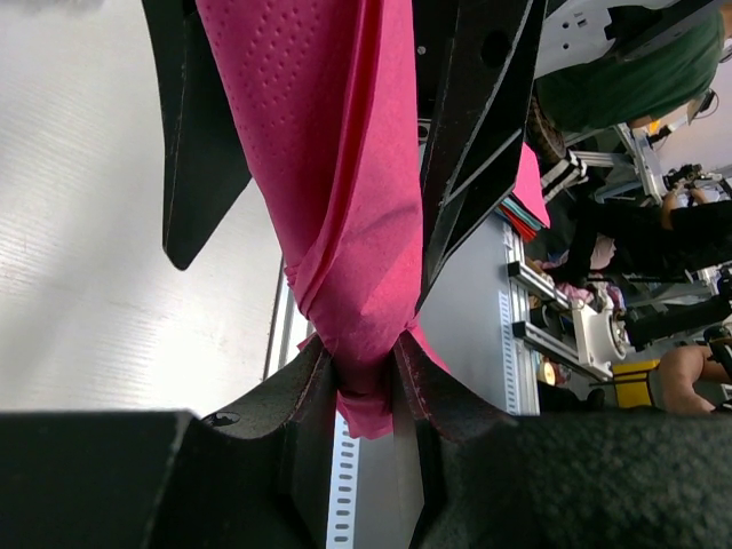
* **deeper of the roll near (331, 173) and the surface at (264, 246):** the surface at (264, 246)
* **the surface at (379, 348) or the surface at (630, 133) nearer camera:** the surface at (379, 348)
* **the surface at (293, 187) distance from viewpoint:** 9.7 cm
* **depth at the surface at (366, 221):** 10.1 cm
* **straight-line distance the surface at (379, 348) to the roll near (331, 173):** 4.8 cm
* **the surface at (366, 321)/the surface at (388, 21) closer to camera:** the surface at (388, 21)
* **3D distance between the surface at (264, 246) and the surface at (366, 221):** 38.0 cm
